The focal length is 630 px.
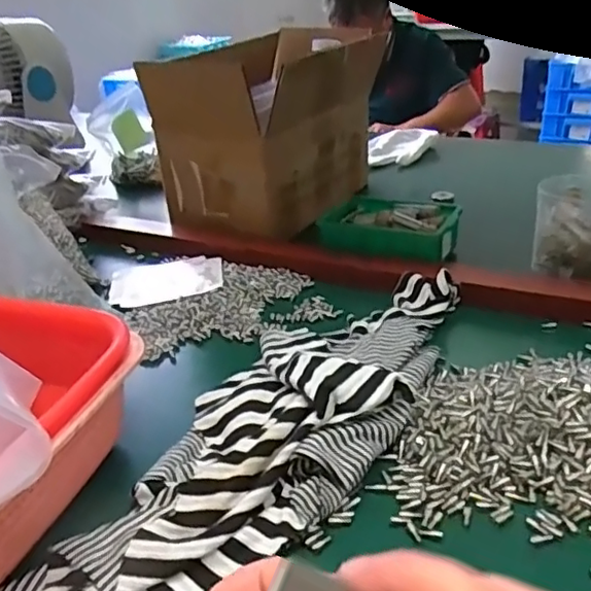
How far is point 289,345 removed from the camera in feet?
1.773

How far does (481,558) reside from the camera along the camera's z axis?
35.6 centimetres

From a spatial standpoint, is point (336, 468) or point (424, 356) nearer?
point (336, 468)

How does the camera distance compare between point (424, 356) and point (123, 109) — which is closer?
point (424, 356)

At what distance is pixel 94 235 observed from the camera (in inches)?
32.65

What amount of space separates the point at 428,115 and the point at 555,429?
1.567 m

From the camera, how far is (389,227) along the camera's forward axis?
69.4 centimetres

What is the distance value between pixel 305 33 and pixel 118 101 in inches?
12.99

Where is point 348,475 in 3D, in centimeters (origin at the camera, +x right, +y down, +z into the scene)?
(3.3, 11.3, 39.7)

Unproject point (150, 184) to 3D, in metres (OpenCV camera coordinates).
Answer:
(-0.236, -0.181, 1.030)

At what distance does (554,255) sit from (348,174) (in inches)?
13.37

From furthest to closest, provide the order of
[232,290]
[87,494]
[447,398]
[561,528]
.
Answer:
1. [232,290]
2. [447,398]
3. [87,494]
4. [561,528]

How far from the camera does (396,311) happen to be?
56.5 cm

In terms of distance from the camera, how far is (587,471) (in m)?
0.396

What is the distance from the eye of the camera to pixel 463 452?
0.416 meters

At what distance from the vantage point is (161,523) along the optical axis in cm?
37.8

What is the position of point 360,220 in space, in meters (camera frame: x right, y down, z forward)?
(0.076, -0.087, 0.735)

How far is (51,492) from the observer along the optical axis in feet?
1.222

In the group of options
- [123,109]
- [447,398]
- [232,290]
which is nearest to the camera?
[447,398]

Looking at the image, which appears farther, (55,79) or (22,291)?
(55,79)

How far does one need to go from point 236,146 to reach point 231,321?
23.6cm

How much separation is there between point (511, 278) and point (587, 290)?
0.235 feet

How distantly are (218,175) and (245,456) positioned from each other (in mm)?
450
